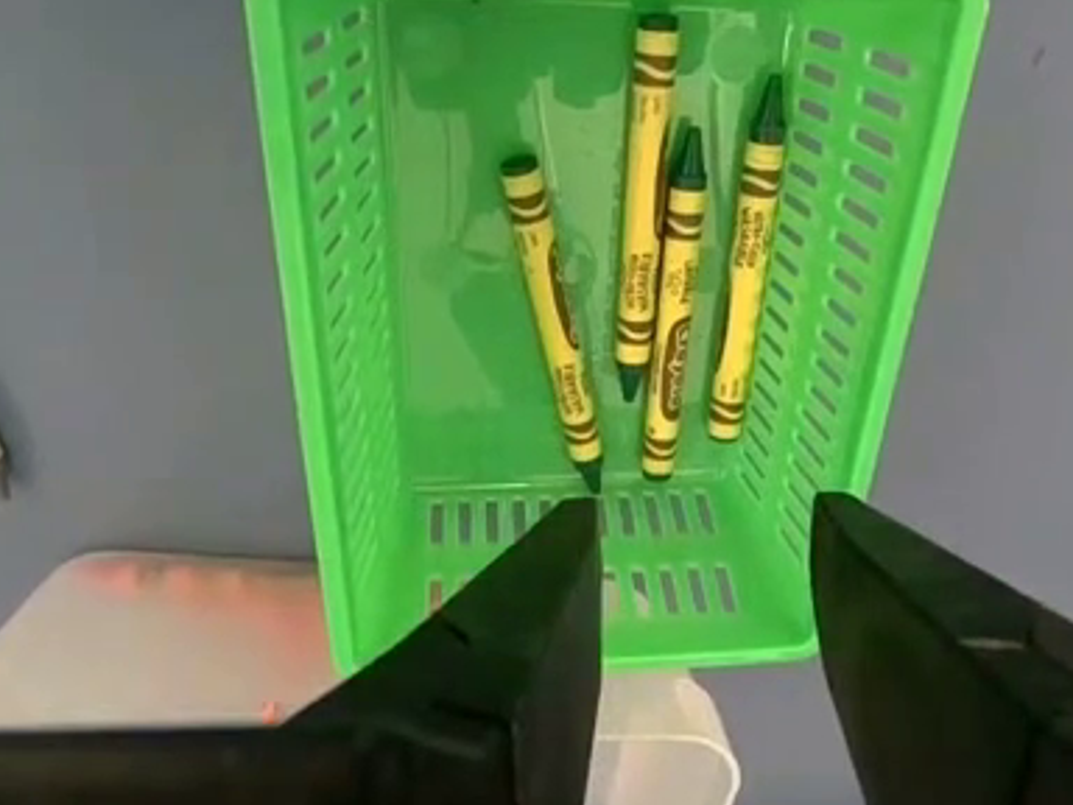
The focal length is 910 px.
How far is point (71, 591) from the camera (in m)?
0.22
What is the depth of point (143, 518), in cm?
23.4
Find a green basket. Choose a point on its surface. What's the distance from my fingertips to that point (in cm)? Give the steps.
Where the fingertips would meet: at (701, 550), depth ≈ 10.9 cm
Green basket: at (370, 429), depth ≈ 19.7 cm
Ahead = object depth − fingertip depth = 19.7 − 10.9 = 8.8 cm
Right of the fingertips ≈ -6.3 cm
Down from the fingertips ≈ -1.1 cm
Distance = √(ahead² + right² + down²) = √(8.8² + (-6.3)² + (-1.1)²) = 10.9 cm
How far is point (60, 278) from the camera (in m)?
0.20
